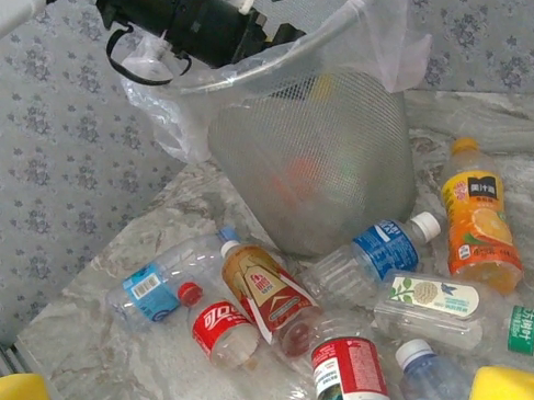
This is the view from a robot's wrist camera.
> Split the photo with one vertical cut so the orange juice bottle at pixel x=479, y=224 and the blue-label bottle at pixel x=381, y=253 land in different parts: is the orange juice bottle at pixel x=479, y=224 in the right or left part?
right
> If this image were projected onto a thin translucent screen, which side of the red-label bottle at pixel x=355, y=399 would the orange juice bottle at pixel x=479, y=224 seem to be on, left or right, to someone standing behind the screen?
left
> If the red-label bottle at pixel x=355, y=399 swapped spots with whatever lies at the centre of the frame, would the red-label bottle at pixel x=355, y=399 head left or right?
left
